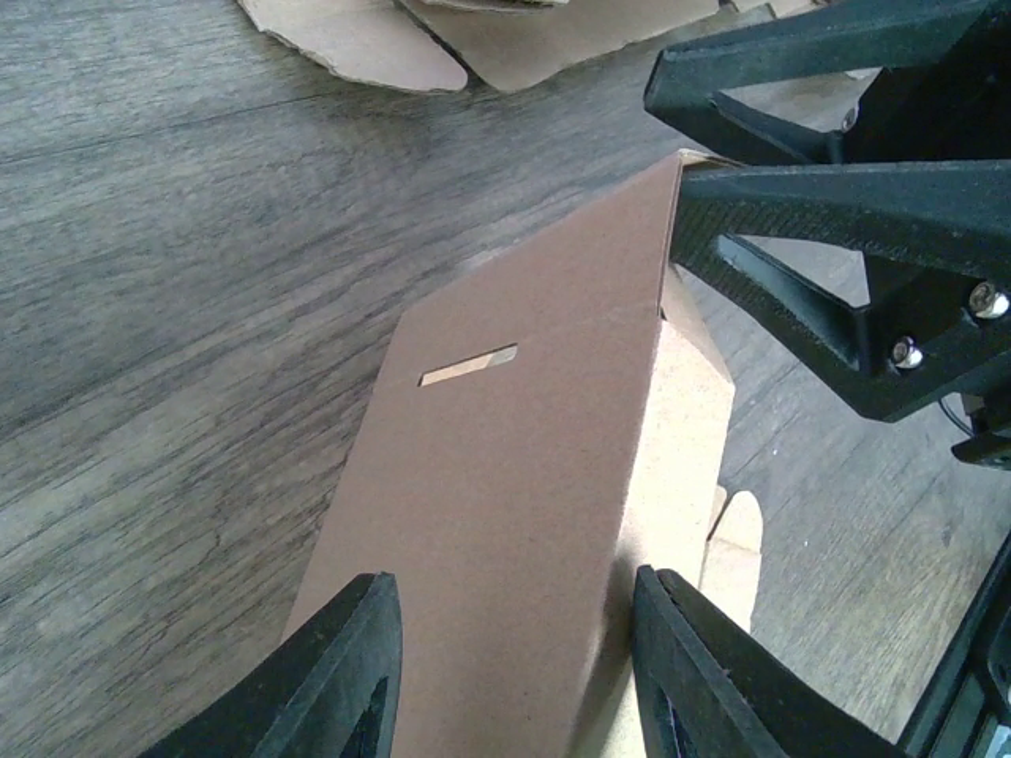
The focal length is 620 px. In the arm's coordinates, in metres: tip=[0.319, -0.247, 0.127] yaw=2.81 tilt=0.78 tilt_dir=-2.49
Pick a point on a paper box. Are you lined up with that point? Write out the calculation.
Paper box: pixel (534, 457)
Spot straight below the gripper: (467, 596)
Offset right in the image: about 0.011 m
Offset up in the image: about 0.025 m
Image right, in the arm's axes = (cos(yaw), sin(yaw)) = (cos(2.81), sin(2.81)) = (-0.946, 0.326)
Image up, in the arm's axes = (-sin(yaw), cos(yaw)) = (-0.326, -0.946)
Move = offset right * image right + offset up * image up = 0.011 * (-0.946, 0.326) + 0.025 * (-0.326, -0.946) = (-0.019, -0.020) m
Target = tip + move = (0.319, -0.247) + (-0.019, -0.020) = (0.300, -0.267) m
Distance to move = sqrt((-0.019)^2 + (-0.020)^2) = 0.028 m
Lined up (within 0.02 m)? 0.028 >= 0.02, so no
